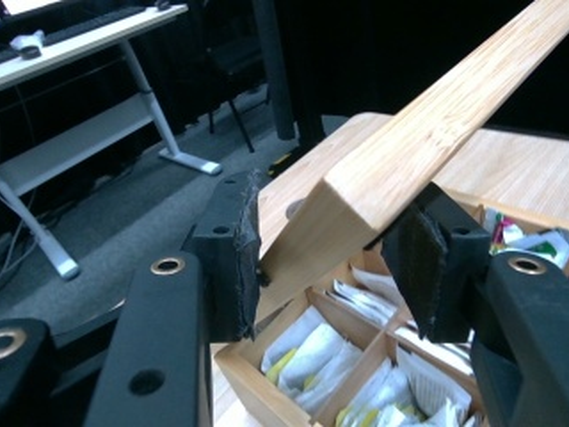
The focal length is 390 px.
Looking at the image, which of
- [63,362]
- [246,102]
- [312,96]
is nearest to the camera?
[63,362]

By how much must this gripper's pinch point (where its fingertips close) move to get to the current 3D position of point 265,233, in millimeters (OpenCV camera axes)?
(-35, 17, 340)

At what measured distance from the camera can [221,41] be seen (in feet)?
6.567

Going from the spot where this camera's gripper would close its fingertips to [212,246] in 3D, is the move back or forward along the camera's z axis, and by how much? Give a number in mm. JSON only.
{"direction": "back", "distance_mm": 33}

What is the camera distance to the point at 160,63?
2102mm

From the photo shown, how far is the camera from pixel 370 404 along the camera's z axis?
0.224m

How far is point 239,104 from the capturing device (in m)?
2.550

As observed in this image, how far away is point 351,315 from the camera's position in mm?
254

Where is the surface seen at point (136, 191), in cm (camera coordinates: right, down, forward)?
(-75.4, -11.3, 197.6)

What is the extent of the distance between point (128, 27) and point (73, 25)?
0.287m

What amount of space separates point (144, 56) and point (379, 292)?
2.093 meters

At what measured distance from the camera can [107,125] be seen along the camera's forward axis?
1.884 m

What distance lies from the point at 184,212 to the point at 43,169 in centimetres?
64.6

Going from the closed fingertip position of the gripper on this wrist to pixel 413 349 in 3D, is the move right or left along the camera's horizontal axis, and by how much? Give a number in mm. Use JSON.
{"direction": "right", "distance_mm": 62}

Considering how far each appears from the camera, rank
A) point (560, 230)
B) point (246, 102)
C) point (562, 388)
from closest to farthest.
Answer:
point (562, 388), point (560, 230), point (246, 102)

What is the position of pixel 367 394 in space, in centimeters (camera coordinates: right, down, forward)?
(5.0, 10.9, 23.0)

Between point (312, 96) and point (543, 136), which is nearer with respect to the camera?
point (543, 136)

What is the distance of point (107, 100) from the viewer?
6.269ft

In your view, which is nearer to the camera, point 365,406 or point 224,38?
point 365,406

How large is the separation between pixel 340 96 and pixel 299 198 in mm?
883

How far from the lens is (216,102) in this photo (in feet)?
8.089

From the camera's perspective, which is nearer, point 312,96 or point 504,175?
point 504,175

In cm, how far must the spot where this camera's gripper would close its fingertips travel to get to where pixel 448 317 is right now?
4.0

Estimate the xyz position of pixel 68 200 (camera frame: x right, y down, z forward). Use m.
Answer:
(-1.113, -0.068, 2.006)

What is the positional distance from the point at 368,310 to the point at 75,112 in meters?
1.967

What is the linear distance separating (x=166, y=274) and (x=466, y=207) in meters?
0.292

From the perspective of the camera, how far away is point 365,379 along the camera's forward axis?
23.4cm
